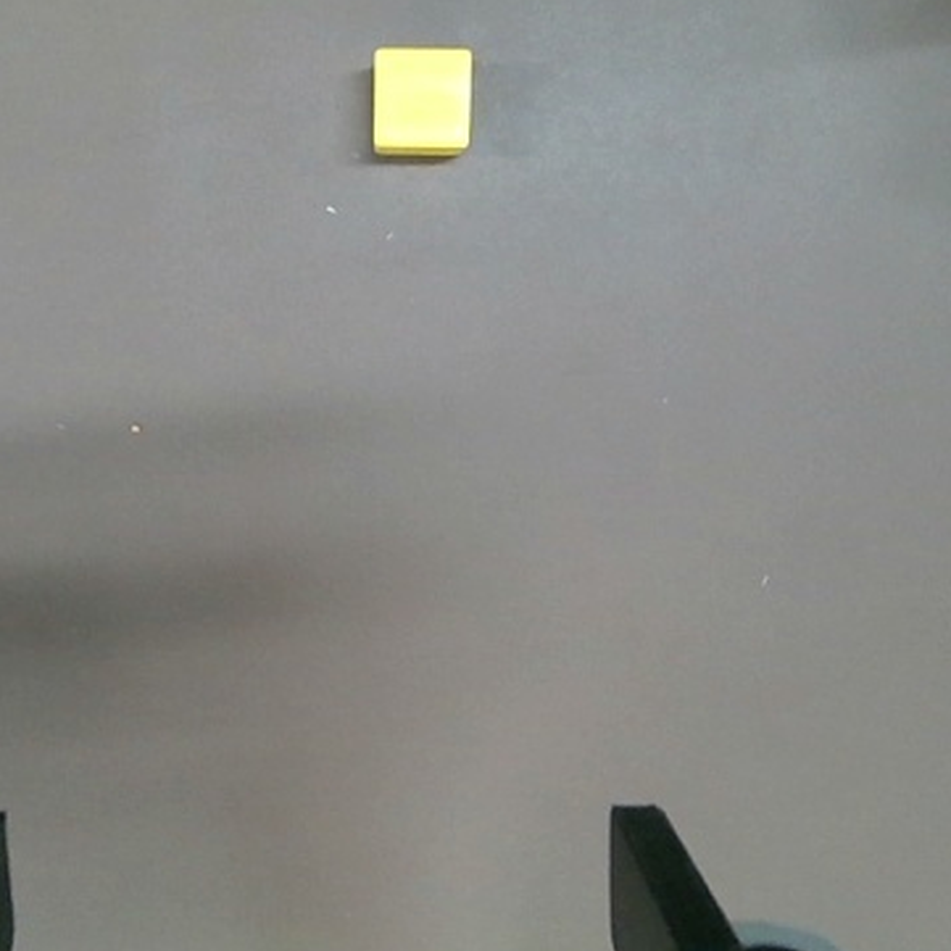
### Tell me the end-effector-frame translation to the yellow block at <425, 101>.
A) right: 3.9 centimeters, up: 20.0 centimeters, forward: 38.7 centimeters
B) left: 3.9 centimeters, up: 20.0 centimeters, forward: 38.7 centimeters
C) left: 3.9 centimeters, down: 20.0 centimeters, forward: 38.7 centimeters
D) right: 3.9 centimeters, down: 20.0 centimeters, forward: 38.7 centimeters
A)

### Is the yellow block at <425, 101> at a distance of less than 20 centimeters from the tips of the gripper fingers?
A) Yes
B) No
B)

